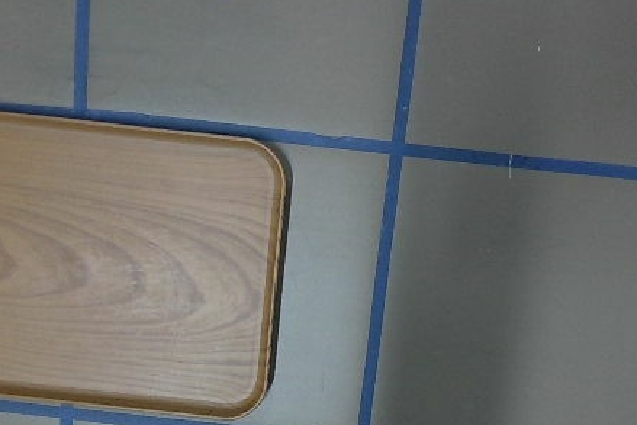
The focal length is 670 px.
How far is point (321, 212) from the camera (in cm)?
52.0
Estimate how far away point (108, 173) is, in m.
0.514
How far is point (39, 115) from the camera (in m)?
0.504
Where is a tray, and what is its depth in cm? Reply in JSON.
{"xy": [70, 260], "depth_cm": 52.5}
